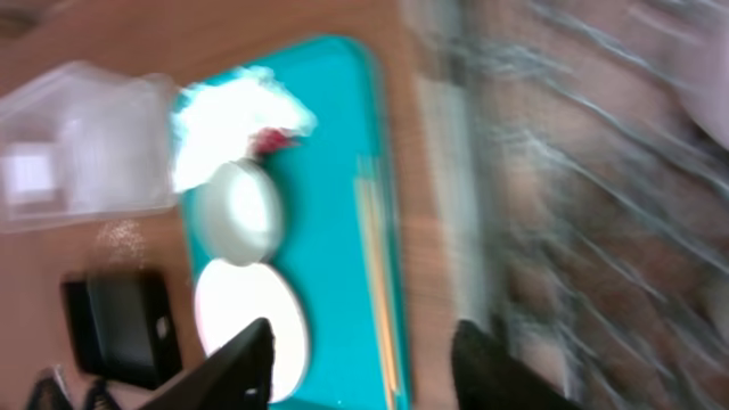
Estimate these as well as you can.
Could you estimate how far the spot at 263,126 is from the camera? (Unit: cm) Write numbers in words.
Forty centimetres.

Tell me how far into the scene the spot at 575,368 sits, measured from the camera. (Unit: cm) Write numbers in words.
Twenty-eight centimetres.

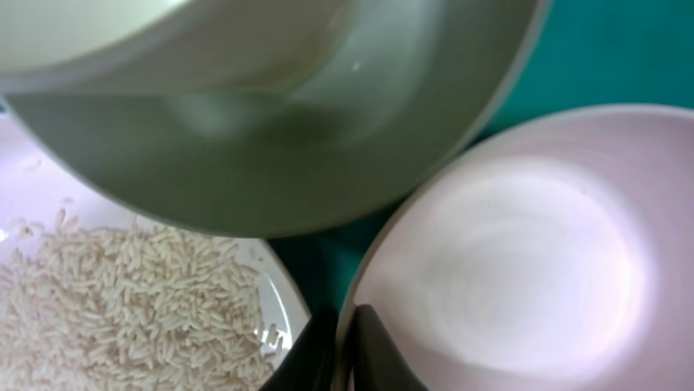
Could you estimate how far the spot at 552,239 is from the camera? (Unit: cm) Write numbers in words.
Twelve centimetres.

Tell me how far into the scene the spot at 550,347 sits, measured from the camera. (Unit: cm) Write numbers in words.
Twelve centimetres.

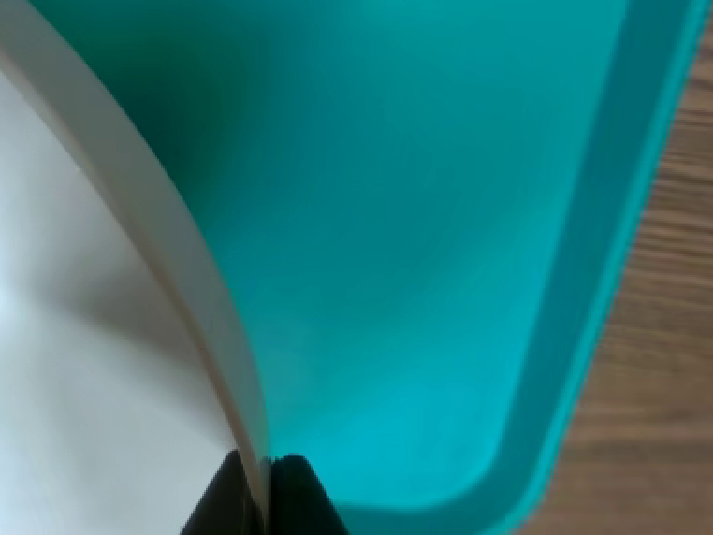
Could you estimate how far the spot at 571,88 is from the camera? (Unit: cm) Write numbers in words.
Twenty-one centimetres.

Tell me how far into the scene the spot at 491,268 sits, measured from the camera. (Unit: cm) Write numbers in words.
Twenty-three centimetres.

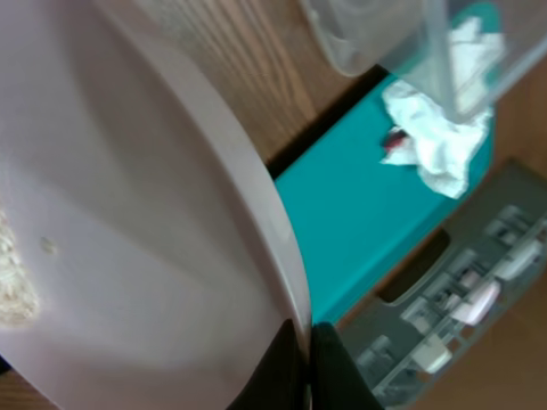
Could you estimate how far the spot at 437,64 is from the camera? (Unit: cm) Write numbers in words.
Sixteen centimetres.

Tell me how far into the scene the spot at 390,292 sits, measured from the camera. (Unit: cm) Write numbers in words.
Fifty-eight centimetres.

